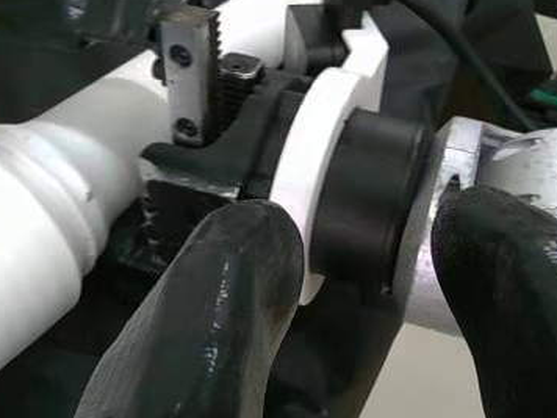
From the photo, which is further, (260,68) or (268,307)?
(260,68)

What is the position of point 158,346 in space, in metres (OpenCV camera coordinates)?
(-0.012, 0.014, 0.064)

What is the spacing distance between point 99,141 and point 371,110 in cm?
7.1

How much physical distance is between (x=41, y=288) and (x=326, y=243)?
65 millimetres

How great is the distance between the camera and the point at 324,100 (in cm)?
14.4

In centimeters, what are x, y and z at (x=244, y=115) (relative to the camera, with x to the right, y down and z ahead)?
(-0.8, -2.3, 15.3)

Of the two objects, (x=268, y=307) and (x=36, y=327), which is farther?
(x=36, y=327)

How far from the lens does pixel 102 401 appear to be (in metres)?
0.06

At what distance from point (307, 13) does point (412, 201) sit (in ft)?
0.26

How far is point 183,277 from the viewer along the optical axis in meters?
0.07

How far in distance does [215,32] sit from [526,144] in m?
0.08

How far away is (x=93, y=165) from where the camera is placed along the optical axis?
15.6 centimetres

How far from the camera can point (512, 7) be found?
0.54m

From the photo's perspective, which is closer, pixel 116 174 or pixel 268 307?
pixel 268 307

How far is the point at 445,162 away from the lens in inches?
5.87

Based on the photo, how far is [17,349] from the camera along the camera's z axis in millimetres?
147

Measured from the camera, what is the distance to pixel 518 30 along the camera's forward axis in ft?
1.81

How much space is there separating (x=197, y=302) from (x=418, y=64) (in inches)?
10.46

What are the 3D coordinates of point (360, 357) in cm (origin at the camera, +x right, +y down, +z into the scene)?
(2.4, 4.4, 18.8)

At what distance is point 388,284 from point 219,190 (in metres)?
0.05

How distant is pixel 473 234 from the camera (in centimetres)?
8.6
